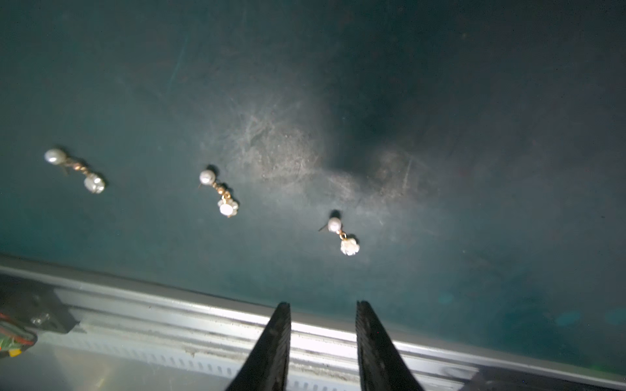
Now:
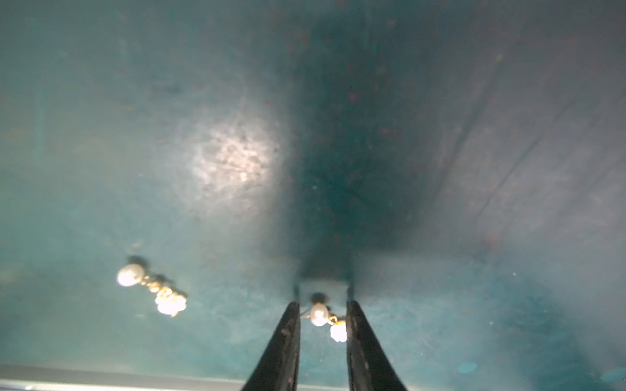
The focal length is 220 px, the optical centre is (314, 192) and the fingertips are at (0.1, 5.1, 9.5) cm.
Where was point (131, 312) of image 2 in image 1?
[195, 216]
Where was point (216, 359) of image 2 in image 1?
[248, 269]
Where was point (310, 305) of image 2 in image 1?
[328, 219]
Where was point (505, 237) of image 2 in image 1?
[472, 171]
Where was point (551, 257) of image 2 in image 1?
[506, 193]
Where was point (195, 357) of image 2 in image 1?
[232, 266]
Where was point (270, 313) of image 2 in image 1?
[296, 228]
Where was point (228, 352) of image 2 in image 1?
[258, 263]
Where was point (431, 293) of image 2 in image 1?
[418, 218]
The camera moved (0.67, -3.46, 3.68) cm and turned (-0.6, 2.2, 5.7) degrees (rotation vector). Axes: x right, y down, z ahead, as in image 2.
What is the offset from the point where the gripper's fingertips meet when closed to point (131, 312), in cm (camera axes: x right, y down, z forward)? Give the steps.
Same point in image 1: (195, 216)
Lens distortion: small
With the camera's turn undone = (195, 216) rotated by (0.6, -2.2, -5.7) degrees = (187, 227)
Parallax in y = 227 − 312 = -85 px
Pixels from centre = 227 − 192 = 35 px
Depth = (focal length × move down − pixels from centre × move ahead) ÷ parallax = (220 × (-3.46) − 35 × 3.68) ÷ (-85) = (-761.2 − 128.8) ÷ (-85) = -890 ÷ (-85) = 10.5 cm
Right of the camera ≈ -8.8 cm
Down from the camera ≈ 5.4 cm
Offset = (right, down, depth) − fingertips = (-8.8, 5.4, 10.5) − (0.1, 5.1, 9.5) = (-8.9, 0.3, 1.0) cm
Between the fingers? no
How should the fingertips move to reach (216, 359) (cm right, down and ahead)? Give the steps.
Same point in image 1: (248, 269)
Lens distortion: small
With the camera's turn undone = (248, 269) rotated by (0.6, -2.2, -5.7) degrees = (247, 274)
Parallax in y = 274 − 359 = -85 px
Pixels from centre = 274 − 192 = 82 px
Depth = (focal length × move down − pixels from centre × move ahead) ÷ parallax = (220 × (-3.46) − 82 × 3.68) ÷ (-85) = (-761.2 − 301.76) ÷ (-85) = -1062.96 ÷ (-85) = 12.5 cm
Right of the camera ≈ -5.6 cm
Down from the camera ≈ 8.9 cm
Offset = (right, down, depth) − fingertips = (-5.6, 8.9, 12.5) − (0.1, 5.1, 9.5) = (-5.7, 3.8, 3.0) cm
Between the fingers? no
